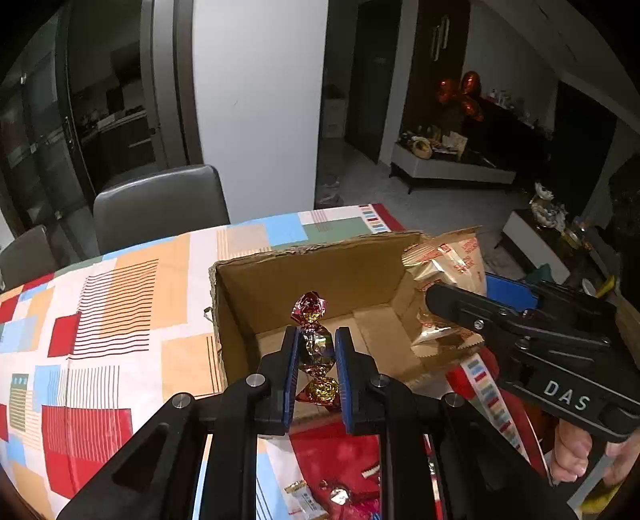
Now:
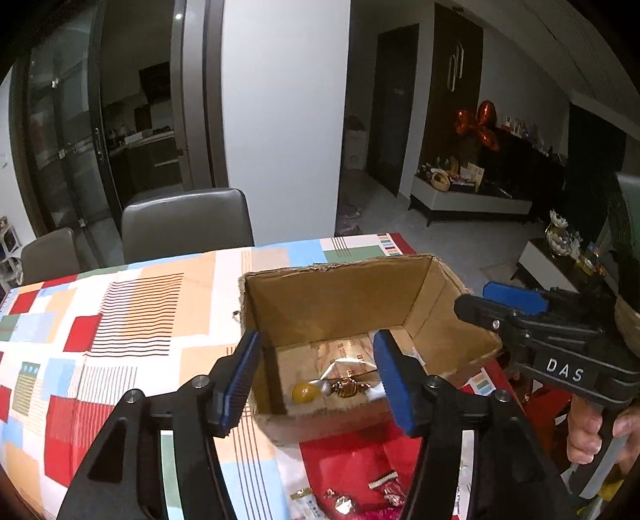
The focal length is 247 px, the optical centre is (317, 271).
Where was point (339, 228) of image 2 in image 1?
[318, 198]
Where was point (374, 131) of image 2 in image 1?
[353, 99]
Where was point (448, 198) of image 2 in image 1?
[430, 166]
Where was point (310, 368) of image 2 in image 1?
hidden
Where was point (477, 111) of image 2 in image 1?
[460, 80]
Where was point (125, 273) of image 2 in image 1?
[100, 264]
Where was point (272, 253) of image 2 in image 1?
[248, 230]
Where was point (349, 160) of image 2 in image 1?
[327, 129]
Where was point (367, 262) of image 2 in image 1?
[350, 242]
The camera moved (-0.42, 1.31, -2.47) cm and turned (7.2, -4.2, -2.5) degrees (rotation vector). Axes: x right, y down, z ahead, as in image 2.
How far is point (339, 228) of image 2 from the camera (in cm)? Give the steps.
Same point in image 1: (318, 198)
Lens distortion: small
Without the rotation = (318, 198) rotated by (-7.2, 4.2, 2.5) degrees = (338, 231)
Disparity in y = 231 - 228 = 3 px, too small to triangulate
Depth by eye ≈ 169.8 cm
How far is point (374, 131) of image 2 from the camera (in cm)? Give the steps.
Same point in image 1: (353, 99)
Lens distortion: too large to triangulate
Depth by eye ≈ 289.6 cm
